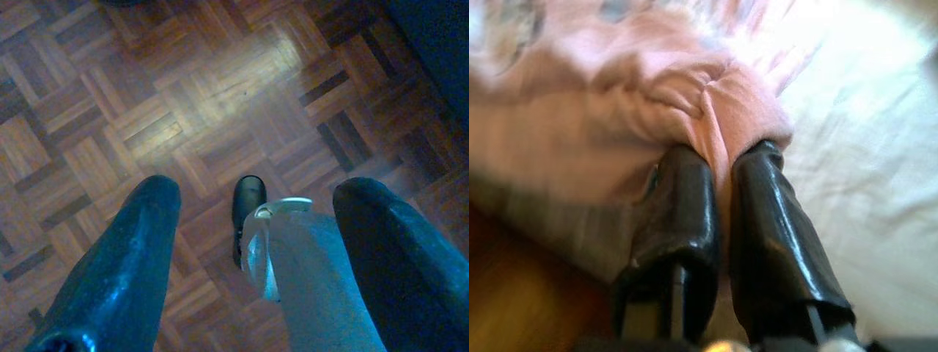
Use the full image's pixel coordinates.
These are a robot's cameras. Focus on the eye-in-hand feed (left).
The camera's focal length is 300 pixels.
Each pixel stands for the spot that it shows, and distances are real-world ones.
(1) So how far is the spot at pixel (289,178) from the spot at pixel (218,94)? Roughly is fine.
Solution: Best guess: 24 centimetres.
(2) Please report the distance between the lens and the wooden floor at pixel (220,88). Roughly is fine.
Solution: The camera is 65 centimetres from the wooden floor at pixel (220,88).
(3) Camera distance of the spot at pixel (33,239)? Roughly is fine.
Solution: Approximately 64 centimetres.
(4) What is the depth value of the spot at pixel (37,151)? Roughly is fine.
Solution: It's 64 centimetres away.
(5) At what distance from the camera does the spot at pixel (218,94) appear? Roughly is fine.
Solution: It's 65 centimetres away.
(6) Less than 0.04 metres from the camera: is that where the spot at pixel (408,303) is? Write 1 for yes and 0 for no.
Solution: 0
